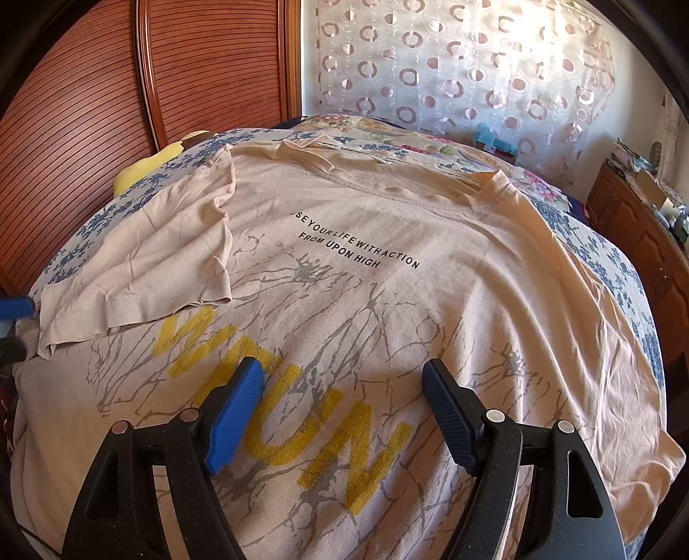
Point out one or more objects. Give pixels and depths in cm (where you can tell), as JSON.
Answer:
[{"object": "wooden headboard", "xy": [129, 86]}, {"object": "beige T-shirt", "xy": [388, 310], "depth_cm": 14.7}]

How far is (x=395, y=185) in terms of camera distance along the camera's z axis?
0.242m

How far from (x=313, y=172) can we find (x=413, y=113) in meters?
1.868

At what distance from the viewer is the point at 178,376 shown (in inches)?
4.78

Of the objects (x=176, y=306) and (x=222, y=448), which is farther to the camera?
(x=176, y=306)

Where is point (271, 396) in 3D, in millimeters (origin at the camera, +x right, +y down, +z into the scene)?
(-32, 45, 116)

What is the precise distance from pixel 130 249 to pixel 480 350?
267 millimetres

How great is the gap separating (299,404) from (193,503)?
75 mm

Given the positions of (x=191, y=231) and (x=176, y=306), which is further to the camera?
(x=191, y=231)

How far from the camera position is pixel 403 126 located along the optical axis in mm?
1688

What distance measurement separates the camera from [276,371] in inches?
4.88

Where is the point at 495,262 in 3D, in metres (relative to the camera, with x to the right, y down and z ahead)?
(0.114, -0.025, 0.178)

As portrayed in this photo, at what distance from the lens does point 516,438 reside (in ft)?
0.193

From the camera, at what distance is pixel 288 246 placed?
0.603 ft

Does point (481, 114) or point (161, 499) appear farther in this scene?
point (481, 114)

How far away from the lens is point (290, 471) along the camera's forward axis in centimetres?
9.6

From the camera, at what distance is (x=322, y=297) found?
0.153 metres

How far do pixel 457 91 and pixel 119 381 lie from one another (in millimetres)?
2100
